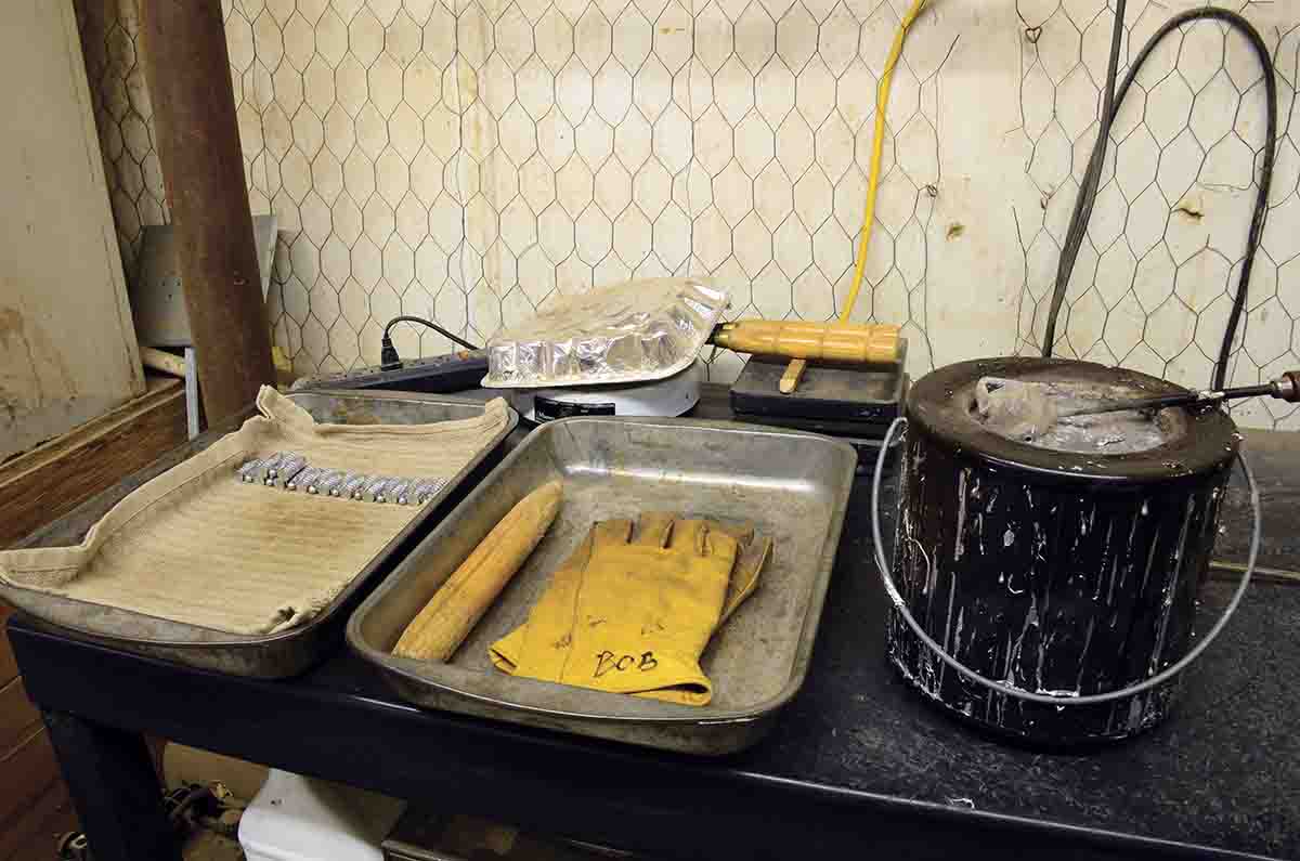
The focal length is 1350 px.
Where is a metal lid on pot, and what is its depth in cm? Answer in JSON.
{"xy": [1079, 444], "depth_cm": 71.6}
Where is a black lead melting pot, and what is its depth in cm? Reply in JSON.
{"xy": [1052, 556], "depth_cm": 68.8}
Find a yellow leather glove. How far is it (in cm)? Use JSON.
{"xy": [636, 608], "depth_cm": 83.9}
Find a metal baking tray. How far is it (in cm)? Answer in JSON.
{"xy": [230, 644], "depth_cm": 77.4}
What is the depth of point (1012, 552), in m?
0.696
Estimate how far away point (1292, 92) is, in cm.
118.7
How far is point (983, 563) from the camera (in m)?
0.707
